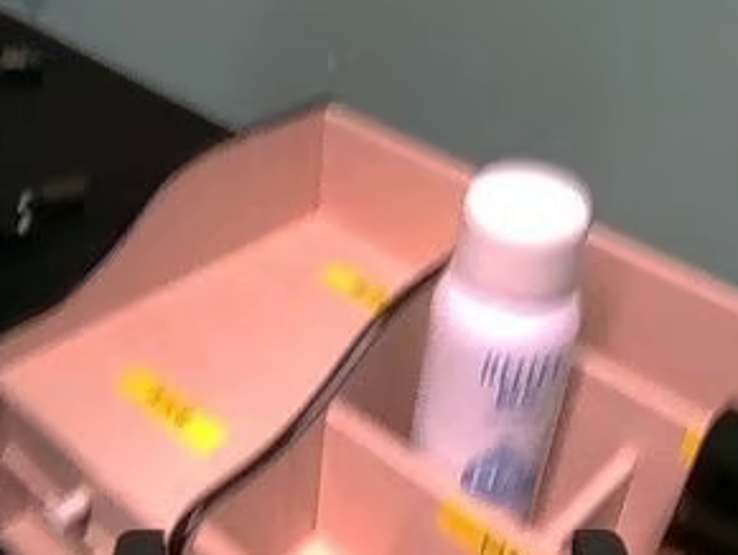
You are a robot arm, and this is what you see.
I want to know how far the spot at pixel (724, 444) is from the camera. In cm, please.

26.6 cm

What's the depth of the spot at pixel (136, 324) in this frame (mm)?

386 mm

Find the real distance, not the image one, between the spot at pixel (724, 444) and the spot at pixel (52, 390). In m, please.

0.221 m

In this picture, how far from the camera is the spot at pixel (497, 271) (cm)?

27.2 cm

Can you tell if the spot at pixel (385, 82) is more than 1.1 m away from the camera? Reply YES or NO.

NO

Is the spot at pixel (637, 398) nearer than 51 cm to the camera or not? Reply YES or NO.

YES

